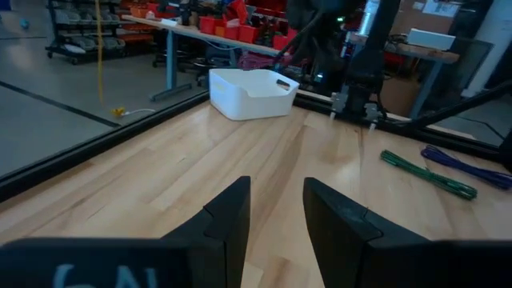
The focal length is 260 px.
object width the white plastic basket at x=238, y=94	8.3 in.
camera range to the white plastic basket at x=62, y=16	130.9 in.
